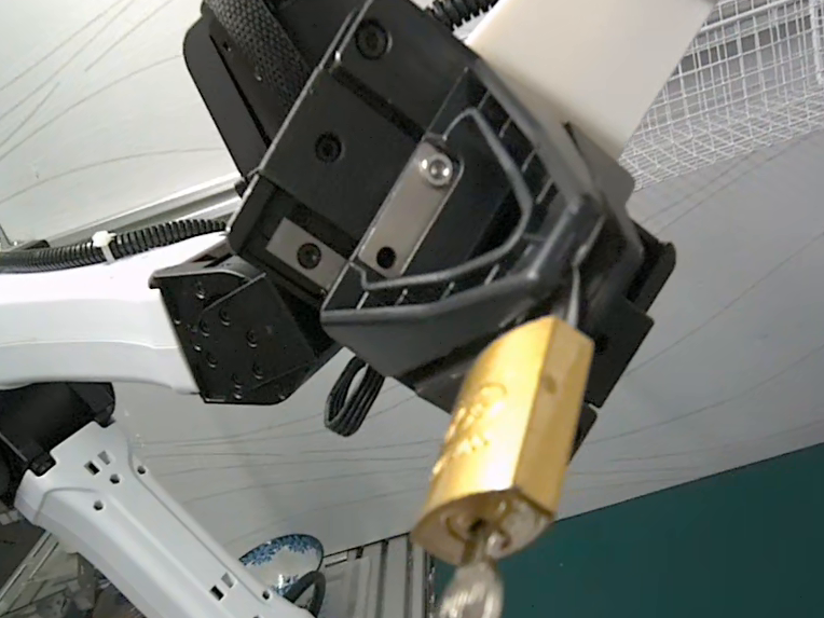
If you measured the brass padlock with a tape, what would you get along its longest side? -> roughly 29 mm
